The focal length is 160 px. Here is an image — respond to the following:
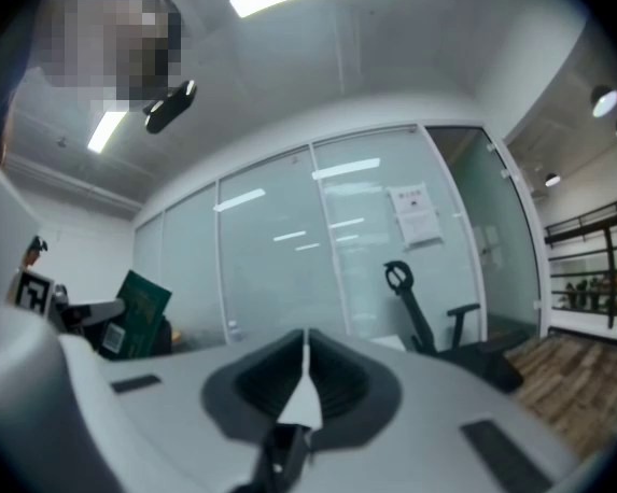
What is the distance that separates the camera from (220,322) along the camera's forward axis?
133.7 cm

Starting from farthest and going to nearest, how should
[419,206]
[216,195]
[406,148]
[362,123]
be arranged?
1. [216,195]
2. [362,123]
3. [406,148]
4. [419,206]

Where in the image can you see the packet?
(139, 305)

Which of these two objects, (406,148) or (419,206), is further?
(406,148)

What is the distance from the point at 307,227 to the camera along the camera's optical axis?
129.2cm

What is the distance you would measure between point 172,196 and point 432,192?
10.089ft

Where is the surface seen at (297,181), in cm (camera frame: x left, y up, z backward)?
(9.5, 58.2, -139.4)

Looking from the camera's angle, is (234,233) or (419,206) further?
(234,233)

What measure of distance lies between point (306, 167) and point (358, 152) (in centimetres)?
48.4

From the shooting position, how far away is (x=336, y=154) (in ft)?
4.457

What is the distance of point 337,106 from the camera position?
1.457 m

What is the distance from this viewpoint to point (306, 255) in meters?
1.253

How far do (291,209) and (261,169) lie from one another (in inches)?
23.46

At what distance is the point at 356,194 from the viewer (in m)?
1.248

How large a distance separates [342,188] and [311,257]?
619 mm

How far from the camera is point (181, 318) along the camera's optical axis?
4.862 ft

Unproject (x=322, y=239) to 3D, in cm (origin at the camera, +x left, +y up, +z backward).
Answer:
(-10.8, 5.4, -124.5)

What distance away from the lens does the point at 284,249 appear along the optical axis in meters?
1.307
